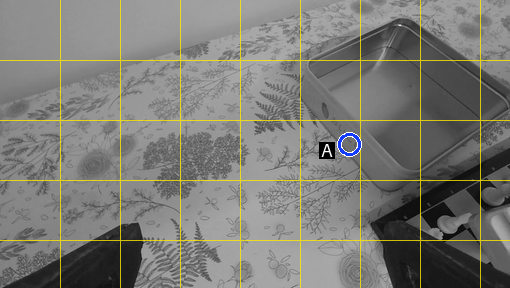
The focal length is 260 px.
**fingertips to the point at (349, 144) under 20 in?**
Yes

